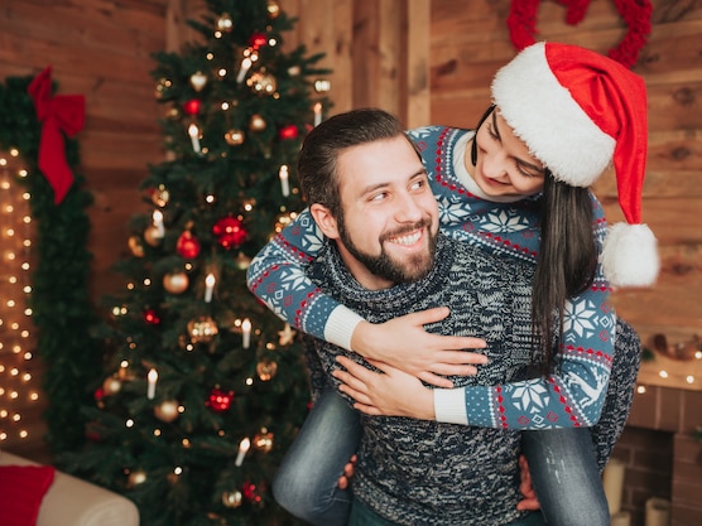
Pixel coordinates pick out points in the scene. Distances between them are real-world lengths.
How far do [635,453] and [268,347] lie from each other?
1749mm

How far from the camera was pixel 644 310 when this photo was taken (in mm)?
2814

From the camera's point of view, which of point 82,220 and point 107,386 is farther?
point 82,220

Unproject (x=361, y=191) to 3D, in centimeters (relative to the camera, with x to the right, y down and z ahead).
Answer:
(2, -14, 142)

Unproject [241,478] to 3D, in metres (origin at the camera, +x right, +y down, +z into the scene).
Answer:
(-0.39, 0.77, 2.58)

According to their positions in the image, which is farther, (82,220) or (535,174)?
(82,220)

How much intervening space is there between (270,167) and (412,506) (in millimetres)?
1468

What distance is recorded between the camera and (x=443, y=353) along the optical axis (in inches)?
54.5

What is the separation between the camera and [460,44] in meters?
3.15

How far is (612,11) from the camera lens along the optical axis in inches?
109

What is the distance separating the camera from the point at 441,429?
1.45 m

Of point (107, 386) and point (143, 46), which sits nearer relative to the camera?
point (107, 386)

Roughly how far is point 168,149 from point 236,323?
0.70 meters

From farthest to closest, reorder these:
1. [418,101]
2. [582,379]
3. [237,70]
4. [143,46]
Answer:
[143,46]
[418,101]
[237,70]
[582,379]

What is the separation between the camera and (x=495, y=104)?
154 centimetres

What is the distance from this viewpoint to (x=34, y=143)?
10.5 ft

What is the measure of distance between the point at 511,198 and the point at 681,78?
1.53 m

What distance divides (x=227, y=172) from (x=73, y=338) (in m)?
1.34

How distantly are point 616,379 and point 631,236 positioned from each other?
1.30 ft

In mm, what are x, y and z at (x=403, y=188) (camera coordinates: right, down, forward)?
(103, -146, 1409)

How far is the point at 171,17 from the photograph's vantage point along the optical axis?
4.05m

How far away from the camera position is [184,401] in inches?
102

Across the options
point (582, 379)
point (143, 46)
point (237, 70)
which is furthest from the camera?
point (143, 46)
